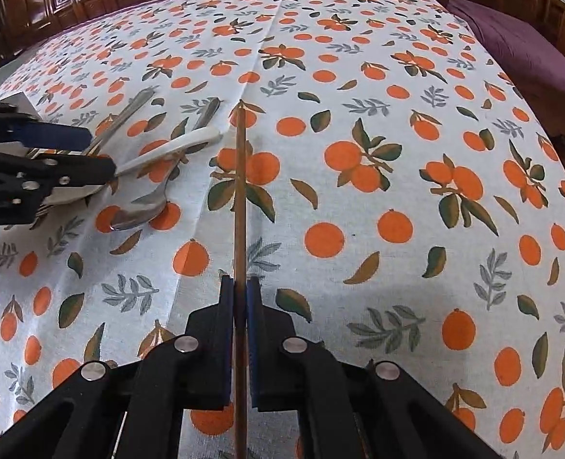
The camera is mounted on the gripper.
Prompt: Need to know the nearer one: the spot at column 214, row 293 or the spot at column 243, row 20.
Options: the spot at column 214, row 293 | the spot at column 243, row 20
Response: the spot at column 214, row 293

Prompt: From the viewpoint of this shot, is the chopstick at column 240, row 187 under 91mm away?
Options: Yes | No
Response: No

Prompt: Depth of the spot at column 103, row 6 from the viewer?
Options: 956mm | 1897mm | 3766mm | 481mm
Response: 956mm

Prompt: Would you say the spot at column 321, row 284 sits under 250mm away from the camera?
Options: Yes | No
Response: Yes

Prompt: How far away does the spot at column 27, row 35 sit from the point where this was shot?
Options: 111mm | 1029mm | 489mm | 233mm
Response: 1029mm

Prompt: How far away from the viewer does the spot at column 107, row 103 sit?
Options: 125mm | 88mm | 179mm | 256mm
Response: 256mm

Prompt: please estimate depth for the spot at column 273, row 55
Options: 168mm | 269mm | 687mm | 430mm
Response: 269mm

